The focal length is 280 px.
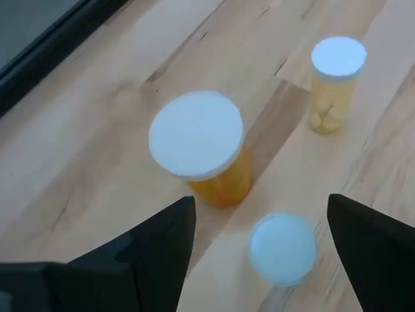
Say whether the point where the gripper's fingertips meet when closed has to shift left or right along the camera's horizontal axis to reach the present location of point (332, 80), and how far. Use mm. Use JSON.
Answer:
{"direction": "right", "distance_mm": 42}

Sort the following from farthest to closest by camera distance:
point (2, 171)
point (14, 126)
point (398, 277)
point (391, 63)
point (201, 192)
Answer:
point (14, 126) > point (2, 171) > point (391, 63) > point (201, 192) > point (398, 277)

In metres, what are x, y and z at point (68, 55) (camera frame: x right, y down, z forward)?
(-0.134, -0.097, 0.286)

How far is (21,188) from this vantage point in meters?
0.228

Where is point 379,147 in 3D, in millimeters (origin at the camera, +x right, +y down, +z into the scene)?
(111, -5, 170)

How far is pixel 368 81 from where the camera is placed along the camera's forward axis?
0.630 ft

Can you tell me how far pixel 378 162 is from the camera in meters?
0.166

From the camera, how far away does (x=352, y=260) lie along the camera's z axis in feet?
0.270

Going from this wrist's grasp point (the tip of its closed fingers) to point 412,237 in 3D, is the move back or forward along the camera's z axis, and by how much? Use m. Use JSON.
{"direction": "back", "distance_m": 0.045}

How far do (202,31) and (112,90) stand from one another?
9.5cm

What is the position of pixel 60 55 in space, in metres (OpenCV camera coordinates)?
(-0.140, -0.096, 0.282)

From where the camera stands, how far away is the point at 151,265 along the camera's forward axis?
6.8 centimetres

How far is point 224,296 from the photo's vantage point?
6.16 inches

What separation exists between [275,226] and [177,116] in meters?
0.069

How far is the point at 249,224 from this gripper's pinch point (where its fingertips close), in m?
0.067

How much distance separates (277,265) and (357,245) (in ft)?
0.107

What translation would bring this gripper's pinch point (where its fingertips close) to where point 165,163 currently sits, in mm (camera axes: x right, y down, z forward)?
(-39, -17, 20)

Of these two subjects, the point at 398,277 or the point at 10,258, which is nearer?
the point at 398,277

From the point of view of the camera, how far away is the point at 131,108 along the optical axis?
9.30 inches

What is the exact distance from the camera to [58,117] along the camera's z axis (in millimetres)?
252

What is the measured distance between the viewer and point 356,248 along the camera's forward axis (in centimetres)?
8.0

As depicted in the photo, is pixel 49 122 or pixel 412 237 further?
pixel 49 122

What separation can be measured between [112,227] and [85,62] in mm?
167

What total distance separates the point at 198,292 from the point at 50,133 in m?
0.179

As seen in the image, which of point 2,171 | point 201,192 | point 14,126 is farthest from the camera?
point 14,126

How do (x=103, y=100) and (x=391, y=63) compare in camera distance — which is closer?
(x=391, y=63)

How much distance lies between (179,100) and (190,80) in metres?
0.098
